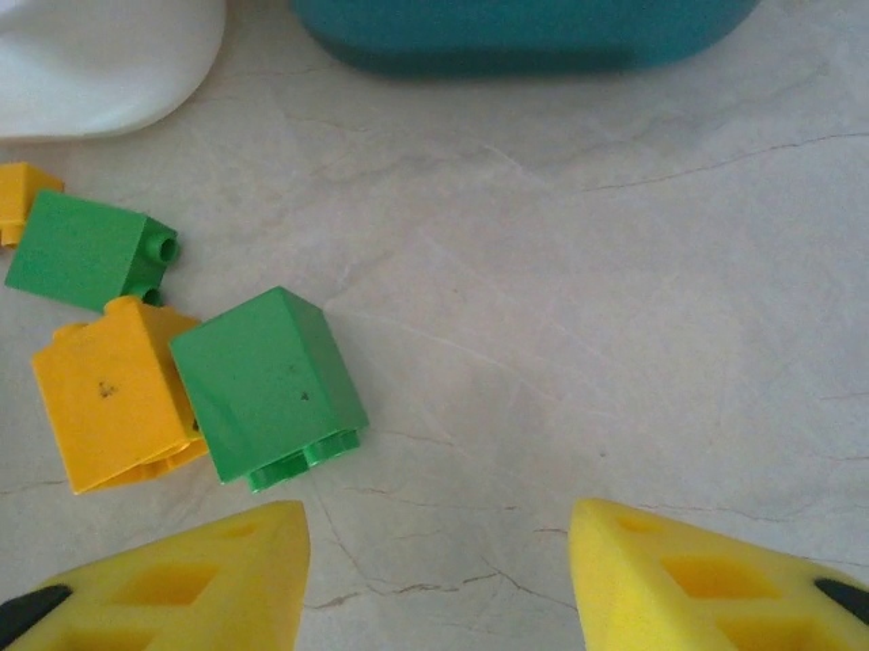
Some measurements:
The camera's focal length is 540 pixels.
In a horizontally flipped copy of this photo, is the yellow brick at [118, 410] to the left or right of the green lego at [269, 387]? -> Right
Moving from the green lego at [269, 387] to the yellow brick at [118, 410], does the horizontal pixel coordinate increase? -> No
